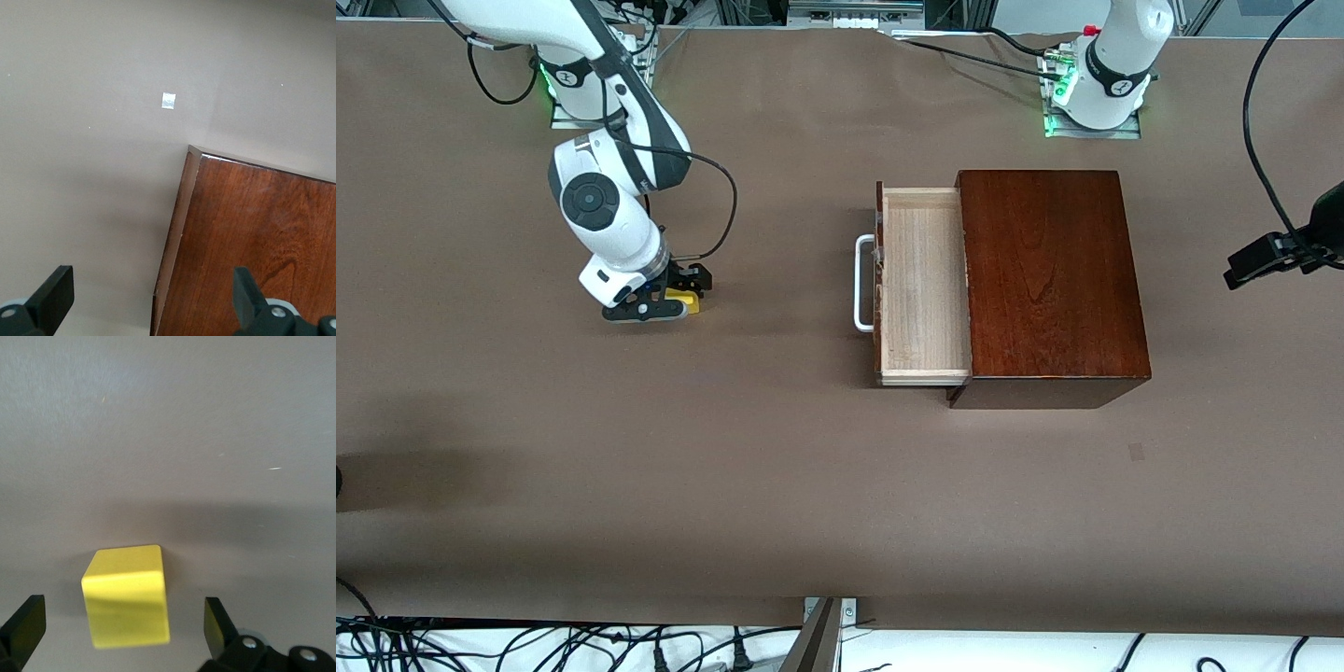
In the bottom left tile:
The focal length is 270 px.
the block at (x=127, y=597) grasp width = 5 cm.
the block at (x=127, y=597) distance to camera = 15 cm.
